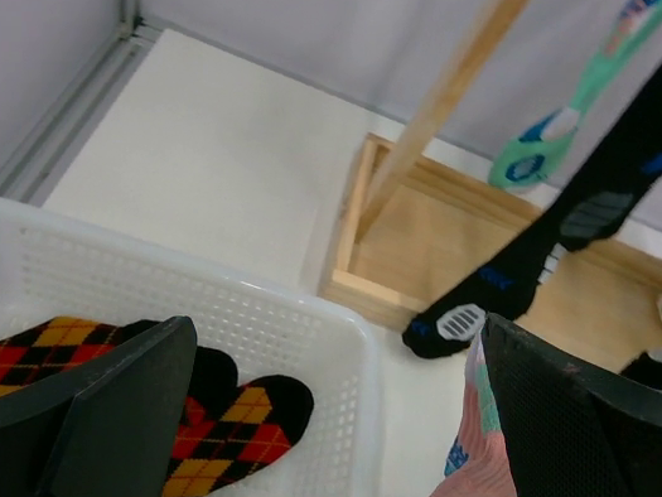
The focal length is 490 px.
Operator: Which has the larger distance to the camera, the basket at 337,339 or the point at 394,91? Answer in a sentence.
Robot: It's the point at 394,91.
Operator: How far does the camera sit from the argyle sock at 207,425 (cm)? Tell me briefly.
Robot: Estimated at 41.2 centimetres.
Operator: How far from the camera would you say the point at 344,77 is (cm)? Tell me briefly.
Robot: Maybe 74.8 centimetres.
Operator: Between the basket at 337,339 and the argyle sock at 207,425, how far is it (cm)? Answer in a sentence.
Robot: It comes to 13.2 centimetres.
Operator: Please compute the straight-line distance between the point at 344,77 and the point at 387,381. Give it in cm. Tell me briefly.
Robot: Around 46.4 centimetres.
Operator: Give me the depth of the point at 27,76. Give it in cm. Tell me briefly.
Robot: Approximately 52.7 centimetres.
Operator: I need the actual distance from the point at 394,91 to the point at 257,235, not the on-screen one. Give it in cm. Tell me briefly.
Robot: Close to 34.7 centimetres.
